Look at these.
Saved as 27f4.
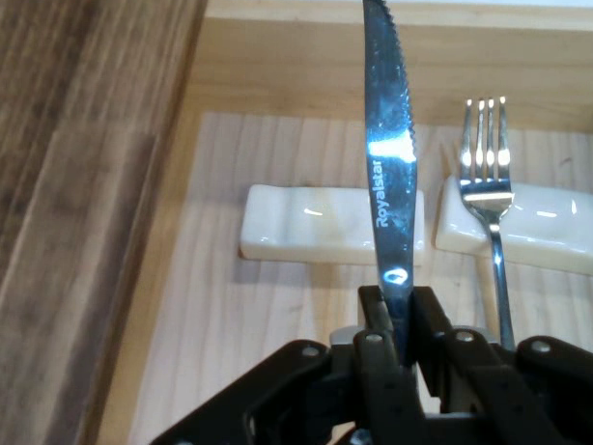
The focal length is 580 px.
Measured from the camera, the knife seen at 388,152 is 0.173 m away.
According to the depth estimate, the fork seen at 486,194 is 0.324 m from the camera.
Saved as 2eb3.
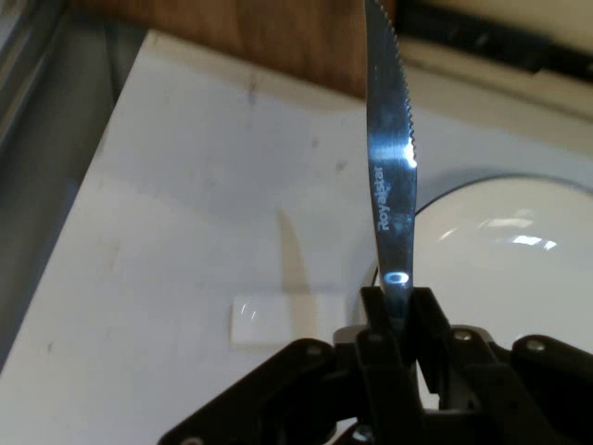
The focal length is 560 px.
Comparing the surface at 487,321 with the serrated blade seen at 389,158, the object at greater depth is the surface at 487,321.
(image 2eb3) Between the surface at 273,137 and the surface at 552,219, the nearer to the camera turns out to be the surface at 552,219.
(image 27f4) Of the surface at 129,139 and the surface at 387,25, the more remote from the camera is the surface at 129,139.
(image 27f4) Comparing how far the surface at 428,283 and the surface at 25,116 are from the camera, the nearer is the surface at 25,116.
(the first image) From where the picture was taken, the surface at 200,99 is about 0.386 m away.
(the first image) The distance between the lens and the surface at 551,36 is 0.297 m.
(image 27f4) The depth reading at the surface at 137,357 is 0.332 m.
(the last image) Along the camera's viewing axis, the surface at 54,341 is 0.377 m out.
